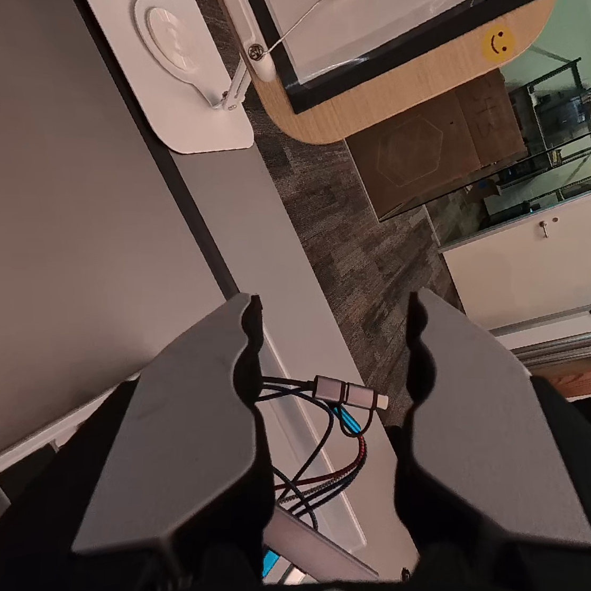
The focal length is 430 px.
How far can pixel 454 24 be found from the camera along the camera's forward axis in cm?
32.2

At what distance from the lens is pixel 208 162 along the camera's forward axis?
0.478 meters

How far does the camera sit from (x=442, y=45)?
0.329 meters

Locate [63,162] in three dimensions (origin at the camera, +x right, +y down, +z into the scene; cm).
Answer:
(-16.7, -9.7, 34.5)

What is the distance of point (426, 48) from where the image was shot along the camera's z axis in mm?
329

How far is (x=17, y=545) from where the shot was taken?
6.4 centimetres

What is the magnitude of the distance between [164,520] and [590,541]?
0.207 feet

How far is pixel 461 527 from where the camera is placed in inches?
2.41

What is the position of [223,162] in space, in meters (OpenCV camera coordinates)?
(-0.074, -0.146, 0.497)

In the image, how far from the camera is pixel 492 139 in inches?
92.34

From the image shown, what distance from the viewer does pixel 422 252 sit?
347.1 centimetres

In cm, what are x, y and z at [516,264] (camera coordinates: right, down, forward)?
(204.3, -27.0, 368.5)

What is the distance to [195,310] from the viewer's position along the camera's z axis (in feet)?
1.317
